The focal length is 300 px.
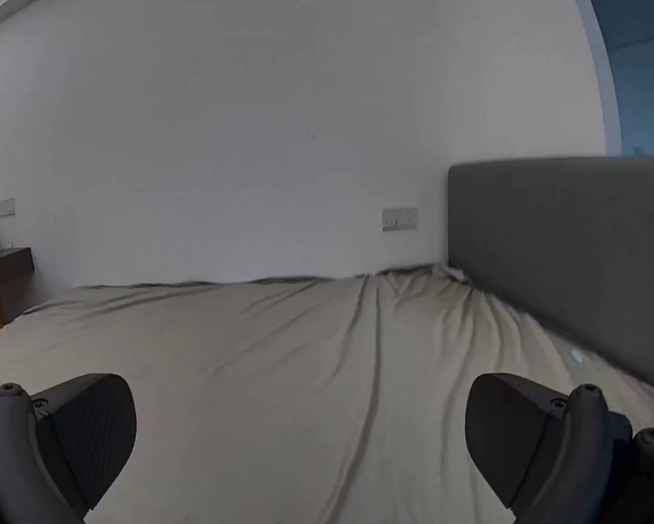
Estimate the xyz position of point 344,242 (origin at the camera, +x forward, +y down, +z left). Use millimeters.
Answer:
(1340, -89, -78)

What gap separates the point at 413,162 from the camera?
4.212 ft

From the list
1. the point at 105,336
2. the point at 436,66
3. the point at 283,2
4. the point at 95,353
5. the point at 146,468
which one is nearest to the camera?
the point at 146,468

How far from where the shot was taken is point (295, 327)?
90.2 cm

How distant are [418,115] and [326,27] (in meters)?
0.594

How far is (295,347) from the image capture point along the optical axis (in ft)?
2.577

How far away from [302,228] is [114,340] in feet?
2.874

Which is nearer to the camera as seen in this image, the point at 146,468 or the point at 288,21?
the point at 146,468

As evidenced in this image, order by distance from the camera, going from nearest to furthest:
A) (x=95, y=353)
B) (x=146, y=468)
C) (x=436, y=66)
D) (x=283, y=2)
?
1. (x=146, y=468)
2. (x=95, y=353)
3. (x=283, y=2)
4. (x=436, y=66)

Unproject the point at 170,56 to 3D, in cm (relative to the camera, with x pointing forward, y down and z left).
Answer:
(100.2, -92.9, 69.6)

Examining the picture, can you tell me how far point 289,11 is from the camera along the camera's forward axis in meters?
1.024

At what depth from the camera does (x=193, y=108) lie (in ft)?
3.576

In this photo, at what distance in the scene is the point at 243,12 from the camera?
0.994m

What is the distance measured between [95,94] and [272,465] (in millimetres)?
1634

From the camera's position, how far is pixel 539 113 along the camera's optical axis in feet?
2.420

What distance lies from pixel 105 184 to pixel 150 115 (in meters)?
0.394

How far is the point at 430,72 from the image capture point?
1177mm

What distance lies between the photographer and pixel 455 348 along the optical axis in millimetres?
723

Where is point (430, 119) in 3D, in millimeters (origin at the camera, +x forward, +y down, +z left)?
(1238, -652, -498)

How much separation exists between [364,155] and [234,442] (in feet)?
3.832

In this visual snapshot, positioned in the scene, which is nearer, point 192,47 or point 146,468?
point 146,468

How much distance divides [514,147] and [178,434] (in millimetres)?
1296

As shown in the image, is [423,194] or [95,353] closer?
[95,353]
